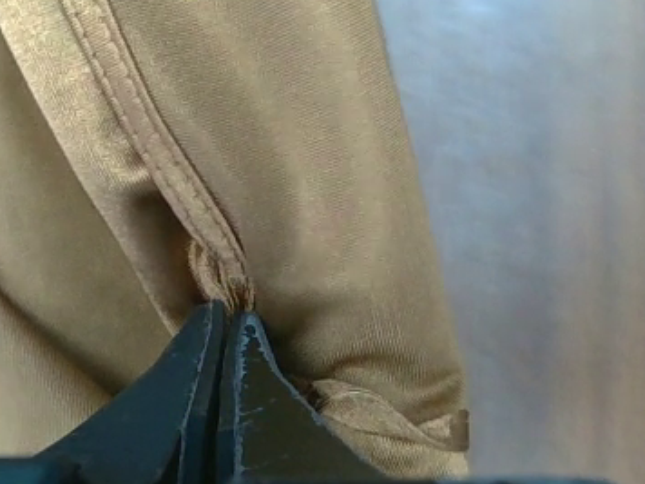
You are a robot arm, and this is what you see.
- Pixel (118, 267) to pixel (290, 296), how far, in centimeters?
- I get 3.8cm.
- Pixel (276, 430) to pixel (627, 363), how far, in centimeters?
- I get 10.4cm.
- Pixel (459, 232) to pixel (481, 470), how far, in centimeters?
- I get 5.6cm.
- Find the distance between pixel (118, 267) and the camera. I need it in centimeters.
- Around 15.0cm.
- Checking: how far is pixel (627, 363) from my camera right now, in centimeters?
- Estimated at 16.1cm.
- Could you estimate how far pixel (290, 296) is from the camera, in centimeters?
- Approximately 14.6cm.
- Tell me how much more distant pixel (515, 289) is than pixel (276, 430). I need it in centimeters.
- Around 7.0cm, I think.
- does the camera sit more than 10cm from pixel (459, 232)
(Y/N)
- Y.
